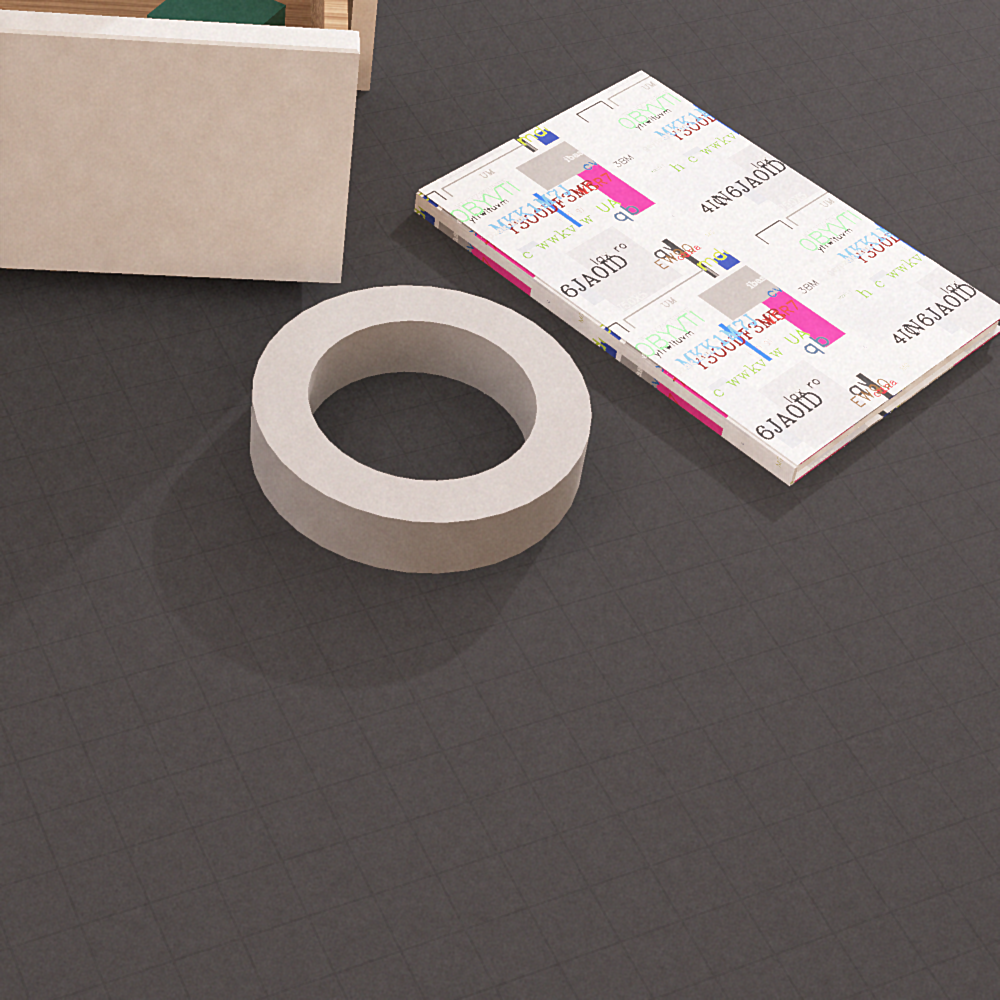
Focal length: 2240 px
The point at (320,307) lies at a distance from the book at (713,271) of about 15 cm.
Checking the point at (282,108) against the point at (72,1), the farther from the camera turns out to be the point at (72,1).
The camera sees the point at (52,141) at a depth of 74 cm.
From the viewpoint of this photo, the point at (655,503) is 75 cm away.
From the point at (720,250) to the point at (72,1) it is 28 cm.
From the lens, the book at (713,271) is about 83 cm away.
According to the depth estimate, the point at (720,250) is 83 cm from the camera.
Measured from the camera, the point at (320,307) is 77 cm away.
